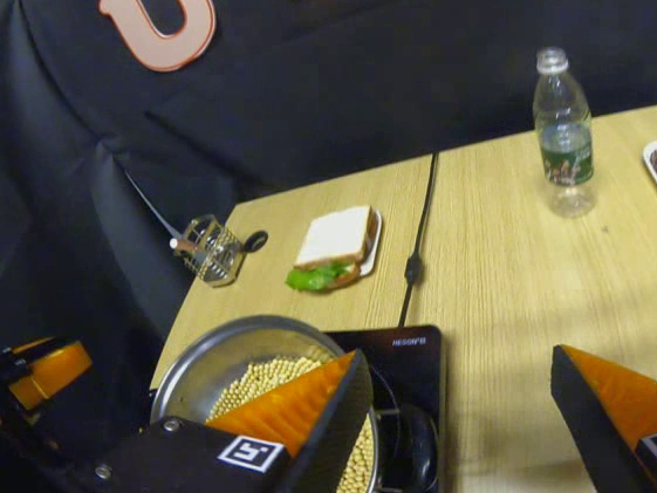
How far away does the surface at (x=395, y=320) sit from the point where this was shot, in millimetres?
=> Depth: 409 mm.
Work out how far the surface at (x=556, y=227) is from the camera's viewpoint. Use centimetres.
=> The camera is 38.2 cm from the surface at (x=556, y=227).
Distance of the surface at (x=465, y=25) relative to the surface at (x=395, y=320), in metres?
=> ~0.482 m
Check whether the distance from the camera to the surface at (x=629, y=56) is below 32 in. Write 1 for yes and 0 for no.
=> 1
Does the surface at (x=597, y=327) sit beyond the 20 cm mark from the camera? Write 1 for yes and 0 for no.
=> 1
